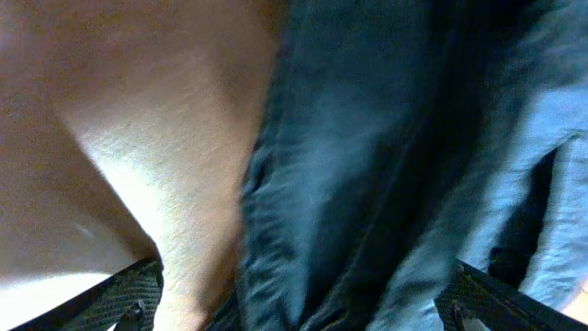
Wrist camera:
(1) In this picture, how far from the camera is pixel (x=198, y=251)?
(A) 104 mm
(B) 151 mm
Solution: (A)
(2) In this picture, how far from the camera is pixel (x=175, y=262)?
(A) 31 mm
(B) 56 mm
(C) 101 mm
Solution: (C)
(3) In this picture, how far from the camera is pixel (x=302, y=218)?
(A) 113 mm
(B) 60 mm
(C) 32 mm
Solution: (A)
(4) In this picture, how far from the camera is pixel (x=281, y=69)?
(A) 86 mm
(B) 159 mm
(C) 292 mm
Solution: (A)
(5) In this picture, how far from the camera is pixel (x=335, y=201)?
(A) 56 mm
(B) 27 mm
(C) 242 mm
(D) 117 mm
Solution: (D)
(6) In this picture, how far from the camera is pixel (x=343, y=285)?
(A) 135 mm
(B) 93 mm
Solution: (A)
